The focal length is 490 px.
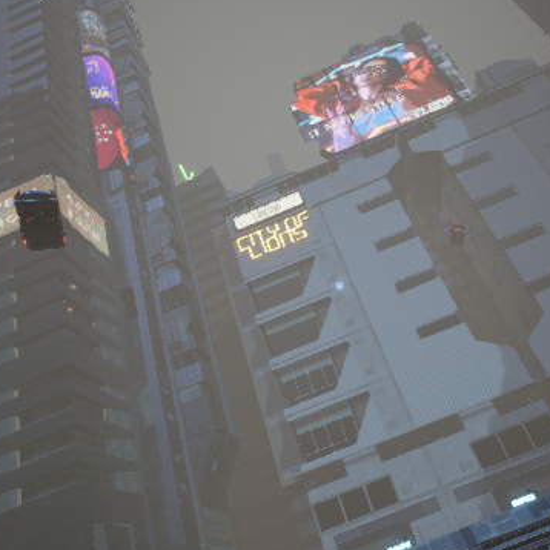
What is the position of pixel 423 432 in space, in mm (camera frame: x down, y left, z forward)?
(15849, -15002, 47162)

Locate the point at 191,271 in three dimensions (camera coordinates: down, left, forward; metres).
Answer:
(-0.30, 10.02, 62.22)

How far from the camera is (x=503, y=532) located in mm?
18463

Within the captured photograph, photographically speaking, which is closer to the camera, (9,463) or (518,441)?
(9,463)

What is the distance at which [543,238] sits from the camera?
51135 mm

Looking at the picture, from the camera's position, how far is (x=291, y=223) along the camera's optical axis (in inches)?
2459

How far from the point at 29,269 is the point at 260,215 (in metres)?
27.2

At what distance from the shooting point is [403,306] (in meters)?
52.3

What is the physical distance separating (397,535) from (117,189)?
49512 millimetres

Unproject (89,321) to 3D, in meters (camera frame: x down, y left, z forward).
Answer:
(4.54, 17.06, 47.72)

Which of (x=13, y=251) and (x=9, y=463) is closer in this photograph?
(x=9, y=463)

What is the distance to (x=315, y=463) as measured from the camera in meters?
46.8

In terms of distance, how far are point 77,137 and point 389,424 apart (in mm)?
49643

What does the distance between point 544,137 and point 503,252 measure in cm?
1612

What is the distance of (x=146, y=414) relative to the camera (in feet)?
152

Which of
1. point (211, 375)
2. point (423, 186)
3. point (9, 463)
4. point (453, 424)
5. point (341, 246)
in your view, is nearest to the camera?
point (9, 463)

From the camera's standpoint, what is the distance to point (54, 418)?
38080mm

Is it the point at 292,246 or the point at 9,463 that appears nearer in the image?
the point at 9,463

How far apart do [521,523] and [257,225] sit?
49570 millimetres

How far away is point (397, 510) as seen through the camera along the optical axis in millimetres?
42397

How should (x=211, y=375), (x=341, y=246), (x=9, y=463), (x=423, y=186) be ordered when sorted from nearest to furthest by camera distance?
(x=9, y=463) → (x=211, y=375) → (x=341, y=246) → (x=423, y=186)

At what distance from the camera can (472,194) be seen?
186 ft

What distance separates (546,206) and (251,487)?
1957 inches
